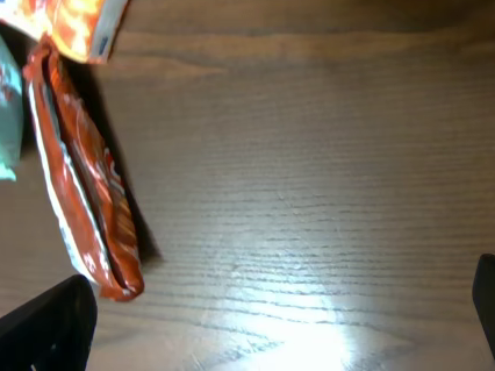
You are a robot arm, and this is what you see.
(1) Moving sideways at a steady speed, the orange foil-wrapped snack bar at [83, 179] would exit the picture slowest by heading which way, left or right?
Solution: right
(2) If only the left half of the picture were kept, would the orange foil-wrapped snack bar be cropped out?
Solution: no
